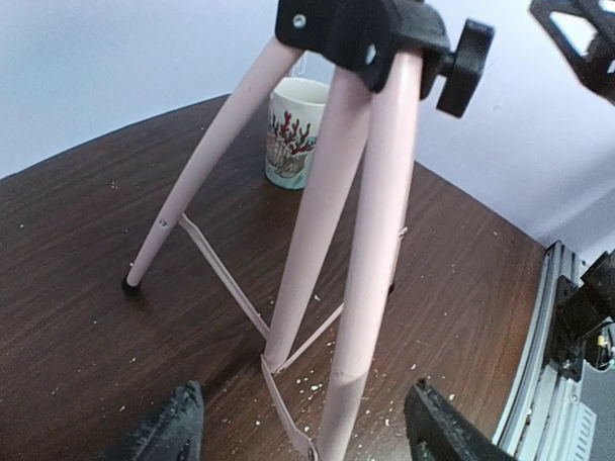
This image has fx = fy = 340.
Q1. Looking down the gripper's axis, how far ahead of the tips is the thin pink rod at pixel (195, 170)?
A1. 4.4 inches

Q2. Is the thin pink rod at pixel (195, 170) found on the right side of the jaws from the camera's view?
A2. No

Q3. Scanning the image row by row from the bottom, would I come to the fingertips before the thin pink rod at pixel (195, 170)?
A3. Yes

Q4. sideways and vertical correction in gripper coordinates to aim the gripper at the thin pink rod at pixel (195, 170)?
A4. 2.4 inches to the left, 1.6 inches up

